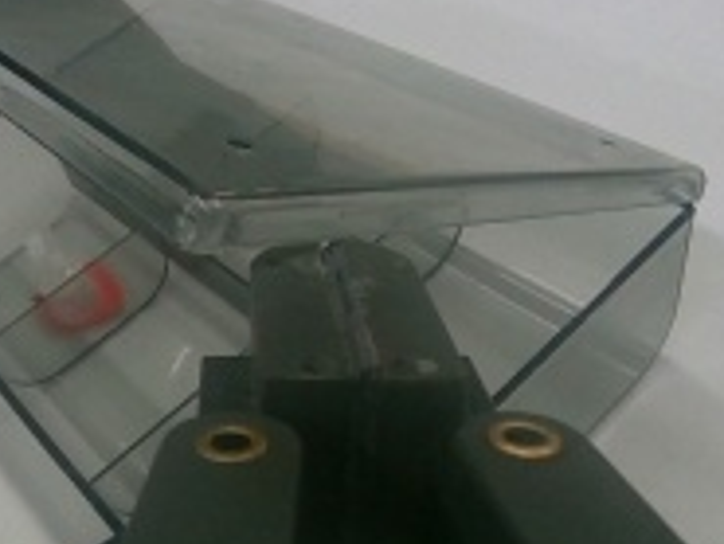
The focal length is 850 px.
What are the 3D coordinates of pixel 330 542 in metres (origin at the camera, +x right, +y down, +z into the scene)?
(-0.003, 0.027, 0.083)

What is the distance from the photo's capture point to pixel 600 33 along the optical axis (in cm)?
29.3

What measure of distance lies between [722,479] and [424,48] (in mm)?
180

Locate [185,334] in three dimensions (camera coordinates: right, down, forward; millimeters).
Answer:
(-49, 17, 232)

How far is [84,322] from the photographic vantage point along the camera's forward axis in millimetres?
239

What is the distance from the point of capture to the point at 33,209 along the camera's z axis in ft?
0.886

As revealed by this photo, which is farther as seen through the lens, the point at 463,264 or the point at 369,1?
the point at 369,1

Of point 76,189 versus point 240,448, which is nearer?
point 240,448

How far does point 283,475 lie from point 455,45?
0.840 feet

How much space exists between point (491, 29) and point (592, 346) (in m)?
0.168

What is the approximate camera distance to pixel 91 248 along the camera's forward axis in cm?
26.4

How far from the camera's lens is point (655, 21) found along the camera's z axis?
292mm

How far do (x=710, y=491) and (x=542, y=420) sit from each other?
0.390 ft

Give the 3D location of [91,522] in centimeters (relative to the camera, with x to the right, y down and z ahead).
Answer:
(-6.5, 6.1, 19.8)

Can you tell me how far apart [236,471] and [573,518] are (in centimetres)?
2.7

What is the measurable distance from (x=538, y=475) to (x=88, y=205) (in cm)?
23.6

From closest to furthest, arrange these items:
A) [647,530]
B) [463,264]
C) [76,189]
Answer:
[647,530], [463,264], [76,189]

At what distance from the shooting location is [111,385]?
0.225 meters

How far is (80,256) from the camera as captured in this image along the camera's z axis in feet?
0.863

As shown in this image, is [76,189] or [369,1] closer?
[76,189]

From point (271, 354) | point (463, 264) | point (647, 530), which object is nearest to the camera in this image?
point (647, 530)

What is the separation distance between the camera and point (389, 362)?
0.278 feet

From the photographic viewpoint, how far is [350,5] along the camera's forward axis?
1.102 ft
